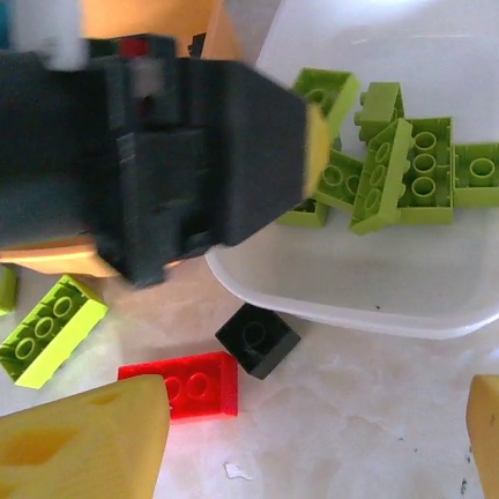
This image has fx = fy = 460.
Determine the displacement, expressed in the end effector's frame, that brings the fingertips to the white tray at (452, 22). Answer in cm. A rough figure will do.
right by 10 cm, up by 6 cm, forward by 28 cm

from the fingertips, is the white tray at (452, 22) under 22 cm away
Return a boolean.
false

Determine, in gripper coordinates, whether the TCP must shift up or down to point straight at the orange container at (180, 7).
up

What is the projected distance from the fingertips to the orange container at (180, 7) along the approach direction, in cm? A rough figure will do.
34 cm

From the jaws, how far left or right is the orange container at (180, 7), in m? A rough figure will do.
left by 0.11 m

